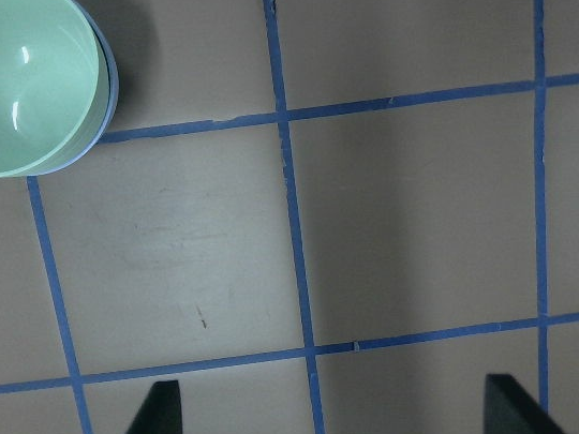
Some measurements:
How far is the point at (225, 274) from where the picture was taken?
49.2 centimeters

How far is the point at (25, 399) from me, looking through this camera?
51.4 centimeters

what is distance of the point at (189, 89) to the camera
45.2 centimeters

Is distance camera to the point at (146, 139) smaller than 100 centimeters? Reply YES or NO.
YES

